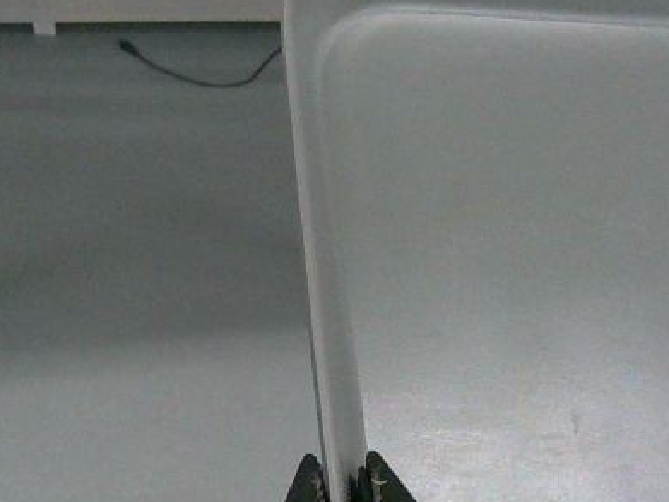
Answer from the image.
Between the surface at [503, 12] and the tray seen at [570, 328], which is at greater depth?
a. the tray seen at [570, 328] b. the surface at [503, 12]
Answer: b
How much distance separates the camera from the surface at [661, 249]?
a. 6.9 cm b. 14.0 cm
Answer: b
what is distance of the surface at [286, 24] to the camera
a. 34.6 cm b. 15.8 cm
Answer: b
